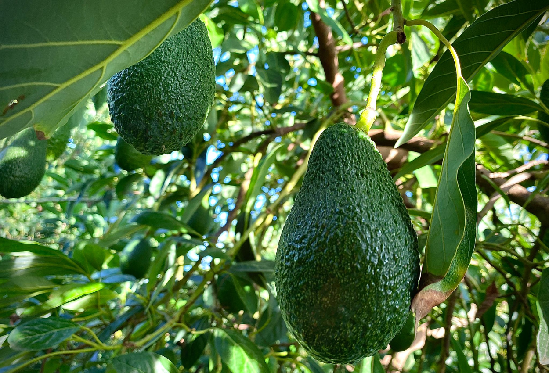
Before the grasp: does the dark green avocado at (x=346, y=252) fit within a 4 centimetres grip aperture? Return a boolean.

False

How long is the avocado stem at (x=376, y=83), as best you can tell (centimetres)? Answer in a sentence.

The length of the avocado stem at (x=376, y=83) is about 5 centimetres.

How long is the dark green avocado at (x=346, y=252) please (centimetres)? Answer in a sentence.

The span of the dark green avocado at (x=346, y=252) along its longest direction is 11 centimetres.

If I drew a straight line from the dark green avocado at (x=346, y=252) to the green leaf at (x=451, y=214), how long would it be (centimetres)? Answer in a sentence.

The straight-line distance between the dark green avocado at (x=346, y=252) and the green leaf at (x=451, y=214) is 5 centimetres.

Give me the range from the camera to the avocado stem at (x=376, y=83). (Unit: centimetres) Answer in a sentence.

From the viewpoint of this photo, the avocado stem at (x=376, y=83) is 29 centimetres away.

